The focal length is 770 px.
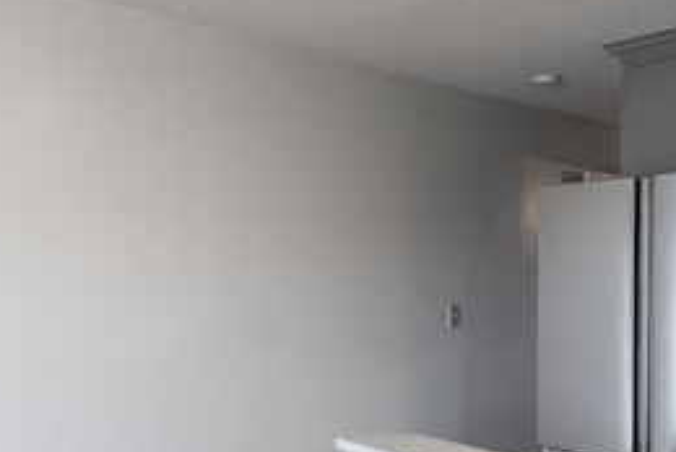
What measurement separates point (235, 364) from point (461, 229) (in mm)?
1576

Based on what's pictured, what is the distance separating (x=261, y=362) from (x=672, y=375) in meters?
1.59

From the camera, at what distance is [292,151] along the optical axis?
337 centimetres

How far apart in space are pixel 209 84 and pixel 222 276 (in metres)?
0.75

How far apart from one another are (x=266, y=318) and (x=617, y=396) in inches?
56.2

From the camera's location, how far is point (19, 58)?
104 inches

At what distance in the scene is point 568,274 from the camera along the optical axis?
3.00 m

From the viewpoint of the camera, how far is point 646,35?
310cm

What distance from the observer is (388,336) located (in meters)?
3.68

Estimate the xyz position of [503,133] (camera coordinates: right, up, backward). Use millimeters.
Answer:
(938, 505, -4392)

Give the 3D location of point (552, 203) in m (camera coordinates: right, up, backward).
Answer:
(0.87, 0.08, -3.11)

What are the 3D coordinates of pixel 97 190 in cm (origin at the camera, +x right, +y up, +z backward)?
(-83, 11, -277)

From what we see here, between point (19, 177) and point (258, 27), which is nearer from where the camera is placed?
point (19, 177)

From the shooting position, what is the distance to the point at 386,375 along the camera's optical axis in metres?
3.65

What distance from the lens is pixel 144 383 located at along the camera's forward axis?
283 centimetres

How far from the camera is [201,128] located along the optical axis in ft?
10.1

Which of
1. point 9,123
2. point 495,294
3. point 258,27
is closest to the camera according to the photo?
point 9,123

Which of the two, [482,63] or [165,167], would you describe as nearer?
[165,167]

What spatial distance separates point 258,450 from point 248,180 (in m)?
1.11

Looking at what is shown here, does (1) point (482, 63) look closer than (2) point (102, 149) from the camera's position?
No

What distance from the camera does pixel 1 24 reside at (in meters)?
2.61

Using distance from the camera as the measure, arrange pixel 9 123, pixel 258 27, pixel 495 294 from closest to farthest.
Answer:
pixel 9 123 < pixel 258 27 < pixel 495 294

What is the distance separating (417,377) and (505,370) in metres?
0.76
